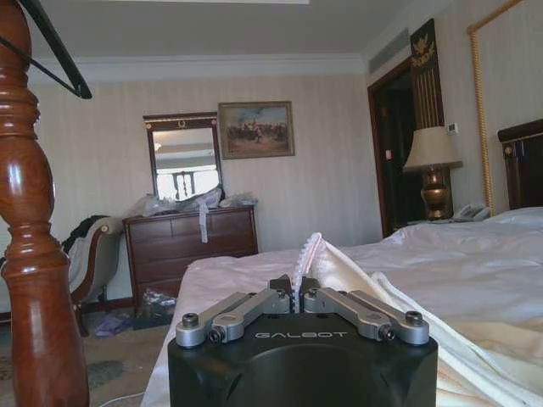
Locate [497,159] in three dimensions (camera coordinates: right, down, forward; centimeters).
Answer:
(157.4, -34.0, 233.2)

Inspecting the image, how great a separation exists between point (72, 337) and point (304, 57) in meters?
3.871

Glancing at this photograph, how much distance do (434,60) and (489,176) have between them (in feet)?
3.660

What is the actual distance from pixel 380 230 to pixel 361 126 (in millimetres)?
1252

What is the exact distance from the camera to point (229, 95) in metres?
3.639

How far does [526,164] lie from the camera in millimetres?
2078

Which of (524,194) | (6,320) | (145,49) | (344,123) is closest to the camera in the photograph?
(524,194)

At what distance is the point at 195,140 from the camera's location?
351.2 centimetres

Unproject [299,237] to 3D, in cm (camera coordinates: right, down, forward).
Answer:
(29.9, 33.5, 378.4)

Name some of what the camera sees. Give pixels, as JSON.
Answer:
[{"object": "cloth", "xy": [339, 271]}]

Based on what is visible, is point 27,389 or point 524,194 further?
point 524,194

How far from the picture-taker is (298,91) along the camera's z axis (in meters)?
3.804

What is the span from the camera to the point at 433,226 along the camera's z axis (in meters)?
1.623

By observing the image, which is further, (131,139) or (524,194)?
(131,139)

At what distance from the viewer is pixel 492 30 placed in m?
2.271

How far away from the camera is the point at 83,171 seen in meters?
3.325

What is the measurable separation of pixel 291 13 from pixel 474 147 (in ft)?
6.218

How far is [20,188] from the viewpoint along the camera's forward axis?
19.64 inches
